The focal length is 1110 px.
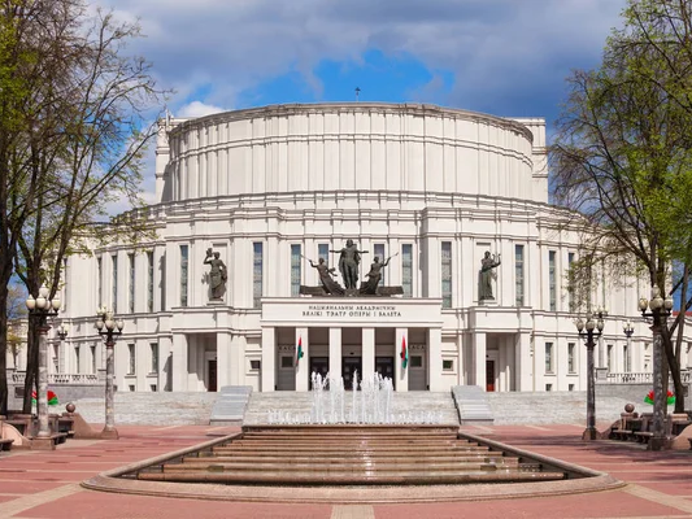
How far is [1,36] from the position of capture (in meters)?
26.4

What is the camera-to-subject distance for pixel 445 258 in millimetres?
73911

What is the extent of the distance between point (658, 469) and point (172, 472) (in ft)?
34.2

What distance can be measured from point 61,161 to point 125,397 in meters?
21.9

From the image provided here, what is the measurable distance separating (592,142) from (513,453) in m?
14.3

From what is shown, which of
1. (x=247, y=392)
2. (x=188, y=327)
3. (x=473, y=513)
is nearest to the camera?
(x=473, y=513)

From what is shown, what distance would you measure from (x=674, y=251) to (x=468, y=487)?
12837mm

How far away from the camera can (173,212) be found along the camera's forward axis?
77800 millimetres

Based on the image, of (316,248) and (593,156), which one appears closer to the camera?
(593,156)

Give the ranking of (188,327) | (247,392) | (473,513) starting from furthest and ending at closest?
1. (188,327)
2. (247,392)
3. (473,513)

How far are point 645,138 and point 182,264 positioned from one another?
148ft

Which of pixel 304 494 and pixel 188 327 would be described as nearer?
pixel 304 494

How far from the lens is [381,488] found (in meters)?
18.2

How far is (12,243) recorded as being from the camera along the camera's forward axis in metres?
33.1

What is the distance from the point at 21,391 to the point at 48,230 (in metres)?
26.9

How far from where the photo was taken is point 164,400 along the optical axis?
58.6m

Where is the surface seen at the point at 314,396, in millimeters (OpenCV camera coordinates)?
(-1613, 7090, 57601)

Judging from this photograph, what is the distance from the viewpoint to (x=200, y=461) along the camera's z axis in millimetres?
24482

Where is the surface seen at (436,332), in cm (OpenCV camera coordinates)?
(552, 445, 6754)

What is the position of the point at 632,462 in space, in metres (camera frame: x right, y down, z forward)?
(6.73, 4.77, 26.08)

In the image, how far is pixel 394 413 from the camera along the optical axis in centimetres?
5440

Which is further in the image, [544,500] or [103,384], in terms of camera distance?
[103,384]

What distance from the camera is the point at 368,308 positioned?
66.9 metres
